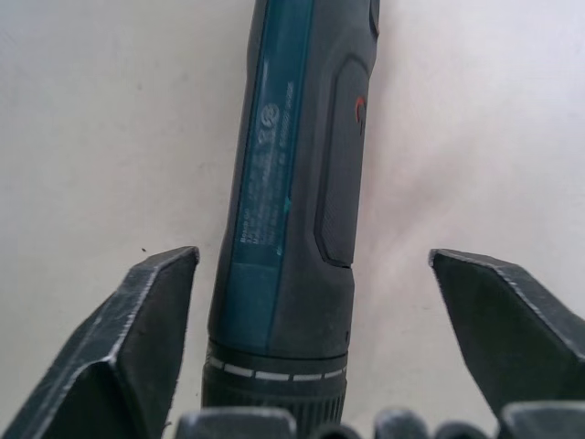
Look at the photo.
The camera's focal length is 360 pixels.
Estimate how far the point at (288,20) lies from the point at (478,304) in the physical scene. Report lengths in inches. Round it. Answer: 3 in
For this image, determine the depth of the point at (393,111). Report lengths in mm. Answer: 126 mm
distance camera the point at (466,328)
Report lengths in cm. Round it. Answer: 9 cm
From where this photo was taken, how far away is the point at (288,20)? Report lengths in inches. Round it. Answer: 4 in
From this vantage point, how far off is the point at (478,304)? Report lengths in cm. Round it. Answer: 8 cm
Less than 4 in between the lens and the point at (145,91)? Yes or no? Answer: No
